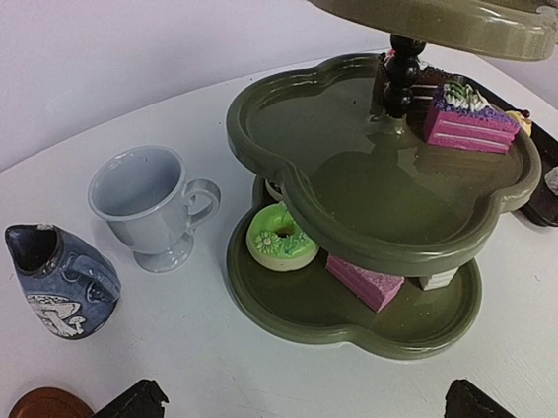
To put the white cup at the image centre by turning the camera, should the camera turn left or right?
Answer:
left
Treating the picture as a map oriented with south at the top, which is further south: the white cup or the pink-and-purple cake slice seen at 463,122?
Answer:
the pink-and-purple cake slice
If the camera were level and pointing due north, would the pink-and-purple cake slice seen at 463,122 be toward the west or east?
Answer:
east
Coming at the white cup from the side opposite the green donut: is that the left or right in the camera image?
Answer:
left
Which direction of camera yaw, right or left, would take the pink-and-purple cake slice seen at 463,122 farther from the middle of the image?
Answer:
left
In a pixel editor, which arrow, right or left, would you hold to drag a marker placed on the pink cake slice seen at 376,288 over to the green donut?
Answer:
left
